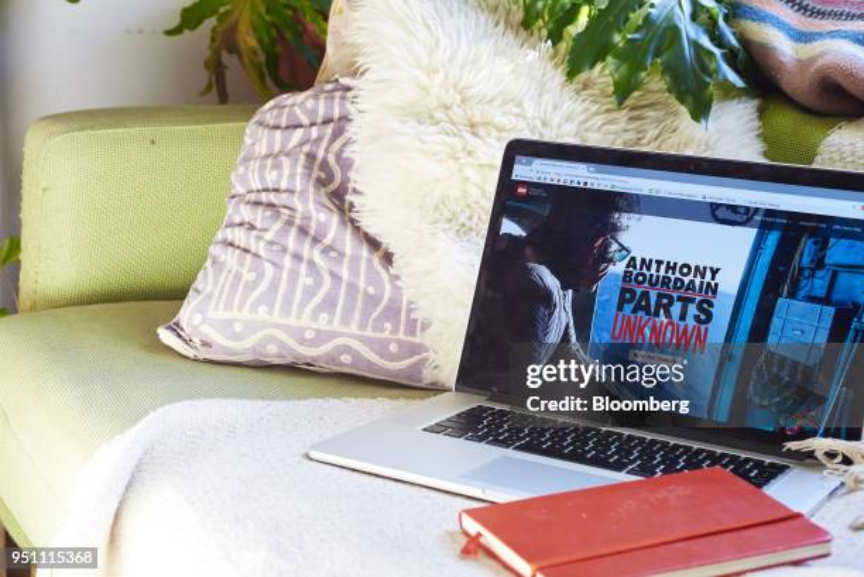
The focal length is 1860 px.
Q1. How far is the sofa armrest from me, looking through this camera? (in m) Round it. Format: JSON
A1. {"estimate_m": 2.0}

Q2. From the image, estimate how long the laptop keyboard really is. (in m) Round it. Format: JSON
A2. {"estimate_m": 0.3}

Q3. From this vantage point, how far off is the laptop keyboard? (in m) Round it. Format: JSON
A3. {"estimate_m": 1.5}

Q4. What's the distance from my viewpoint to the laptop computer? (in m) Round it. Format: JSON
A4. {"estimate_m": 1.5}

